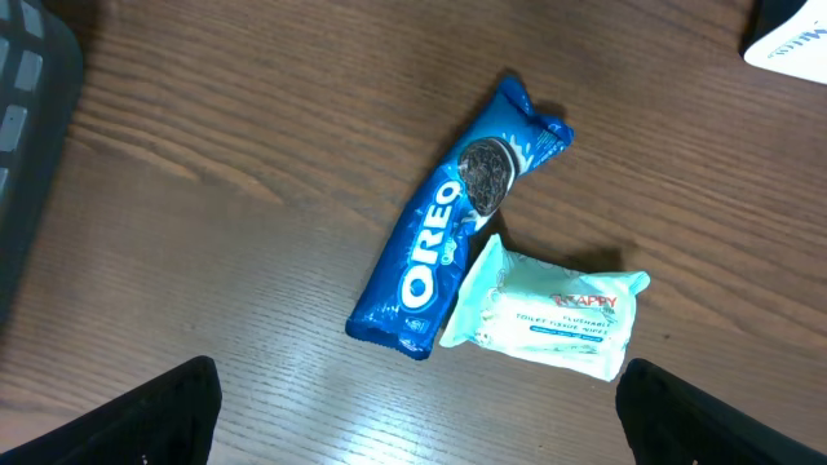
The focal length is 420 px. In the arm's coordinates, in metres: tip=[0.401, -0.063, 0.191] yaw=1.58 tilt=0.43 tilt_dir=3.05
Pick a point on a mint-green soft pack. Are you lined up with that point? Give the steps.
Mint-green soft pack: at (549, 317)
Spot straight below the gripper: (403, 277)
Gap right in the picture: about 0.092 m
Gap up in the picture: about -0.023 m
Picture right, in the arm's axes = (cos(yaw), sin(yaw)) = (cos(1.58), sin(1.58)) = (-0.009, 1.000)
Picture up, in the arm's axes = (-sin(yaw), cos(yaw)) = (-1.000, -0.009)
Move = gap right * picture right + gap up * picture up = 0.092 * (-0.009, 1.000) + (-0.023) * (-1.000, -0.009) = (0.022, 0.092) m
Target = tip + move = (0.401, -0.063) + (0.022, 0.092) = (0.423, 0.029) m
Length of the move = sqrt(0.022^2 + 0.092^2) = 0.095 m
Lined up (within 0.02 m)? 0.095 >= 0.02, so no
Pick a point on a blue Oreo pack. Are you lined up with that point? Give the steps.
Blue Oreo pack: at (445, 252)
Spot straight below the gripper: (403, 277)
Gap right in the picture: about 0.027 m
Gap up in the picture: about 0.017 m
Picture right, in the arm's axes = (cos(yaw), sin(yaw)) = (cos(1.58), sin(1.58)) = (-0.009, 1.000)
Picture up, in the arm's axes = (-sin(yaw), cos(yaw)) = (-1.000, -0.009)
Move = gap right * picture right + gap up * picture up = 0.027 * (-0.009, 1.000) + 0.017 * (-1.000, -0.009) = (-0.017, 0.027) m
Target = tip + move = (0.401, -0.063) + (-0.017, 0.027) = (0.384, -0.036) m
Length of the move = sqrt((-0.017)^2 + 0.027^2) = 0.032 m
Lined up (within 0.02 m)? 0.032 >= 0.02, so no
